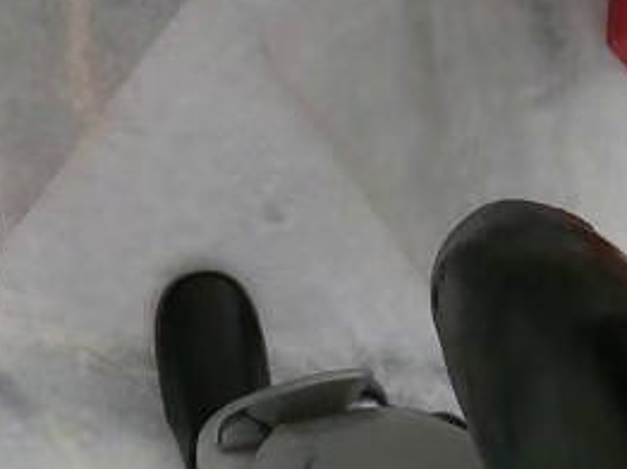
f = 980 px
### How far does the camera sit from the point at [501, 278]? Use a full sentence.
The point at [501, 278] lies at roughly 9.6 centimeters from the camera.

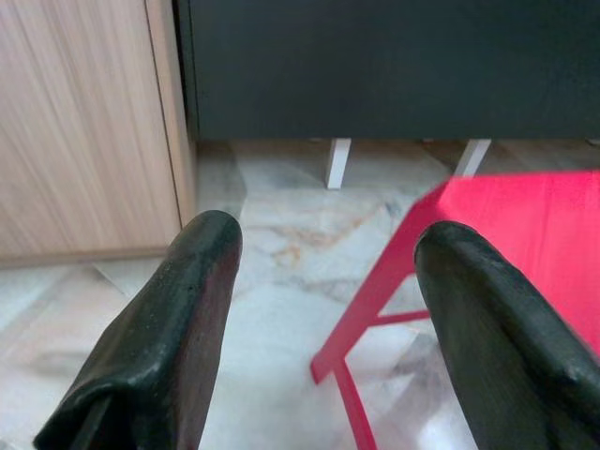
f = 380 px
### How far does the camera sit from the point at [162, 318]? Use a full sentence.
The point at [162, 318] lies at roughly 6.1 centimeters from the camera.

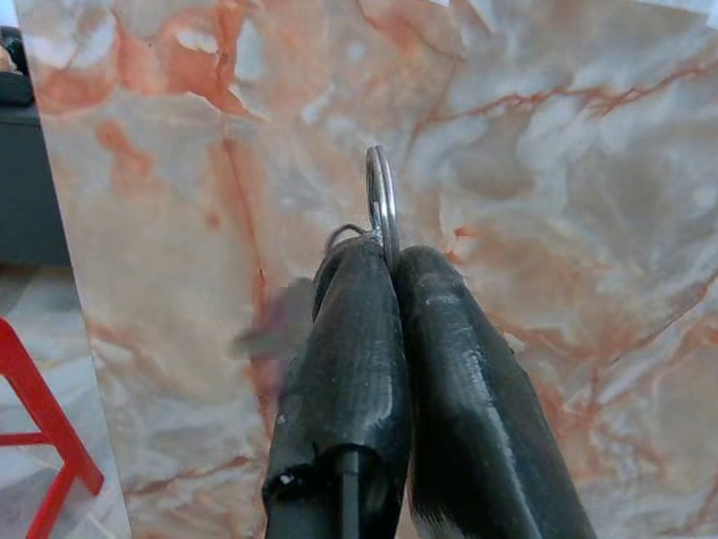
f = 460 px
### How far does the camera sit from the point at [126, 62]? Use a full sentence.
The point at [126, 62] lies at roughly 27.7 centimeters from the camera.

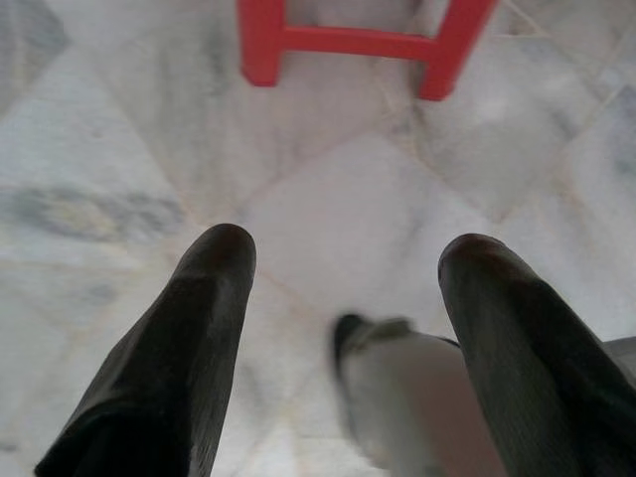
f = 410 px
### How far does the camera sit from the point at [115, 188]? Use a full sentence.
The point at [115, 188] lies at roughly 63.4 centimeters from the camera.

